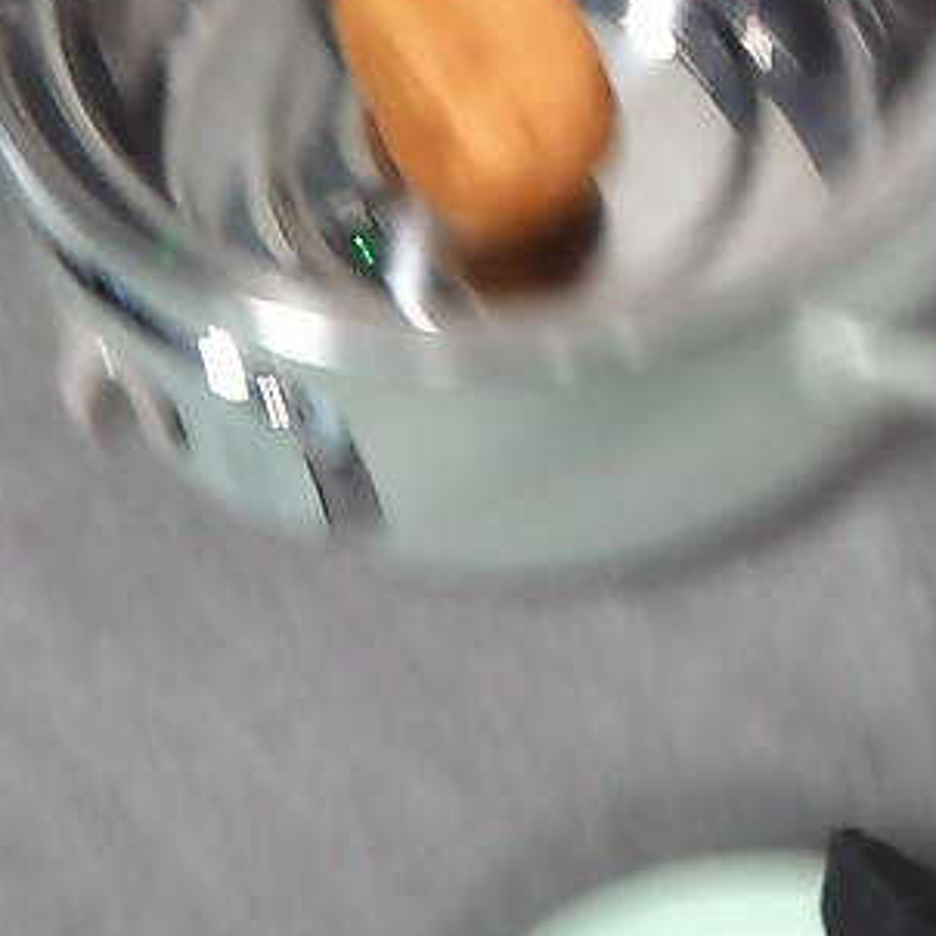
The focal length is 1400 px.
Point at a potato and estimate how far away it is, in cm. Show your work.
Position in the image: (478, 82)
Opposite edges: (374, 118), (585, 20)
Size in pixels = √((585 - 374)² + (118 - 20)²) = 233 px
Actual size ≈ 5.5 cm
Distance = focal length · actual size / size in pixels = 1400 · 5.5 / 233 = 33.0 cm
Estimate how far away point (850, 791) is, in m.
0.355
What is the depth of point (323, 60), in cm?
38.2
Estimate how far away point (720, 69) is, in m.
0.384
